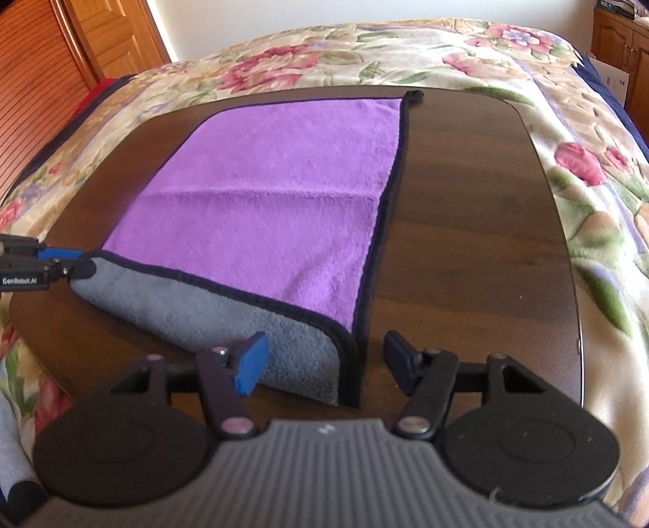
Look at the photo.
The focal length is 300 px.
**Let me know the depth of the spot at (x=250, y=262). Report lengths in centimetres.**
Approx. 20.7 centimetres

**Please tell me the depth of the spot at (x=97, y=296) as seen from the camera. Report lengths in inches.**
Approx. 8.2 inches

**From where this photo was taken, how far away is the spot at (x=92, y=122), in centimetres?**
Approx. 57.8 centimetres

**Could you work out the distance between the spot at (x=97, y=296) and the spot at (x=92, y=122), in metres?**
Approx. 0.732 metres

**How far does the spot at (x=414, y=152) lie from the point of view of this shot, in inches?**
Approx. 9.9 inches

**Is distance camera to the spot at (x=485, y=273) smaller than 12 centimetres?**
No

